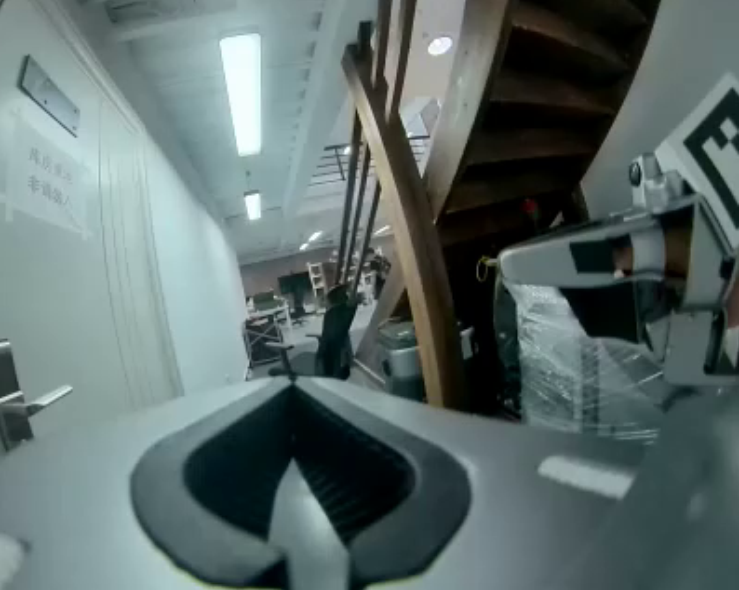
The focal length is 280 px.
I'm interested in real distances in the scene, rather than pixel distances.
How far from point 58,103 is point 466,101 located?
1.33 meters

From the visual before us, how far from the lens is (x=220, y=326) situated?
7.349 feet

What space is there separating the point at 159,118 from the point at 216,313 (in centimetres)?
163.1

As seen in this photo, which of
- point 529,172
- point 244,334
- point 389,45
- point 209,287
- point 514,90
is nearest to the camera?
point 514,90

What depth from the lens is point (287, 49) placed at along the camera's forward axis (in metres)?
1.25

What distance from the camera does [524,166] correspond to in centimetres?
143.5

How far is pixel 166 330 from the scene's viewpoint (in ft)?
3.27

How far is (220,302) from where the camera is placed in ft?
8.06

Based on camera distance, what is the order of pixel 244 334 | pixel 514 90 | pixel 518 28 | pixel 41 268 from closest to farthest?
pixel 41 268 < pixel 518 28 < pixel 514 90 < pixel 244 334

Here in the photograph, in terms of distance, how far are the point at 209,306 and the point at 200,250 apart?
0.47 meters

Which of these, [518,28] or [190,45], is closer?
[518,28]

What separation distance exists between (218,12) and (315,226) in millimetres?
3634

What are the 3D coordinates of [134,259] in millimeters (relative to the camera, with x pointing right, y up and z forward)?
(-877, 107, 818)

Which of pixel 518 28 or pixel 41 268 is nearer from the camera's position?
pixel 41 268

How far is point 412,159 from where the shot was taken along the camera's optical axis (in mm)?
1244

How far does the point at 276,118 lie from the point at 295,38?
2.806 ft

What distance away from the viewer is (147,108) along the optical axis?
103.1 centimetres

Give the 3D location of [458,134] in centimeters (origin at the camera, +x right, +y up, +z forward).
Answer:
(36.6, 58.6, 97.5)

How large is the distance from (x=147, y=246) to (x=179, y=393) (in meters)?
0.66

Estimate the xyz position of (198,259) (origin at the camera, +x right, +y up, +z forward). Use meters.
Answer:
(-1.303, 0.244, 1.874)

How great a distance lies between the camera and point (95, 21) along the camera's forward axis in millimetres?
412

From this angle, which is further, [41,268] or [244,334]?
[244,334]

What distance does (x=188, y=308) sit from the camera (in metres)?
1.44
